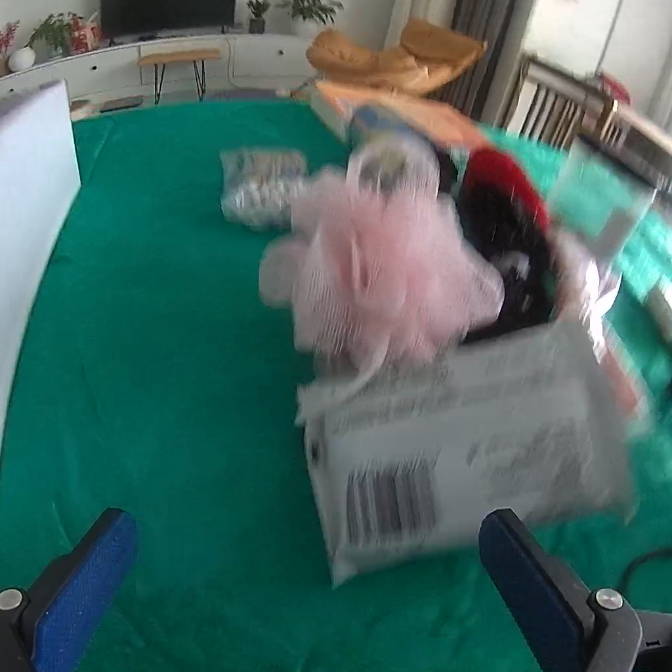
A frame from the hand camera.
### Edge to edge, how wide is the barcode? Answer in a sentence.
I'd say 3.2 cm.

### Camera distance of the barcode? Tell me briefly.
Close to 14.1 cm.

